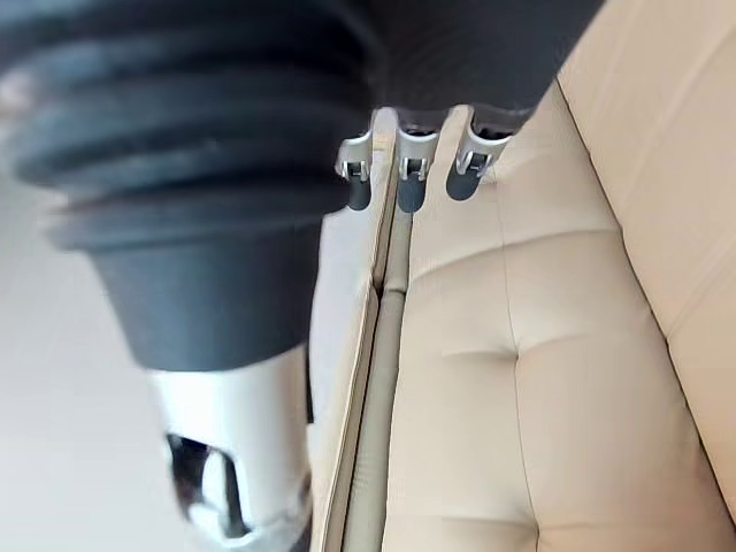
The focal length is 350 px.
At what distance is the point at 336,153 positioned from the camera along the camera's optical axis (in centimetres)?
6.0

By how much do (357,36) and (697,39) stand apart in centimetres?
49.6

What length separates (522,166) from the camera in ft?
2.346

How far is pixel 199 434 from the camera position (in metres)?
0.068

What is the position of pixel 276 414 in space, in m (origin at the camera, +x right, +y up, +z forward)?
(-0.016, -0.025, 0.068)

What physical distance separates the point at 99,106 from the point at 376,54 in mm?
45

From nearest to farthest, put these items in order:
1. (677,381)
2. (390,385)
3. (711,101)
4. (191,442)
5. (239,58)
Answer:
(239,58) → (191,442) → (711,101) → (677,381) → (390,385)

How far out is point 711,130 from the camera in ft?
1.077

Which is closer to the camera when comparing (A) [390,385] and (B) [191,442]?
(B) [191,442]

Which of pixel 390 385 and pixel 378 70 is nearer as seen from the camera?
pixel 378 70

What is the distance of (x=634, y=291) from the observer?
0.452m

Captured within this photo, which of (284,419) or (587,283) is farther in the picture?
(587,283)

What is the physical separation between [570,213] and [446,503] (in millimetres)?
492

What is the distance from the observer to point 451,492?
1.334 ft

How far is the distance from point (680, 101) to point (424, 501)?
0.538m

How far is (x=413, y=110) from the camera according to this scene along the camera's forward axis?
0.079 meters

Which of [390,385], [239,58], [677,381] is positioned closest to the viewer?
[239,58]

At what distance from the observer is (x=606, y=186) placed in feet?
1.753

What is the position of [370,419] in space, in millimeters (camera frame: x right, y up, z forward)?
(18, -206, 546)

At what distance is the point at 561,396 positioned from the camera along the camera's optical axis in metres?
0.410

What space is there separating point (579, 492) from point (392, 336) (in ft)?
1.184

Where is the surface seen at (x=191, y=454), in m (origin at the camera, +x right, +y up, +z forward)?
(-0.034, -0.034, 0.070)

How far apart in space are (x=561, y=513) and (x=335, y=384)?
0.358 metres
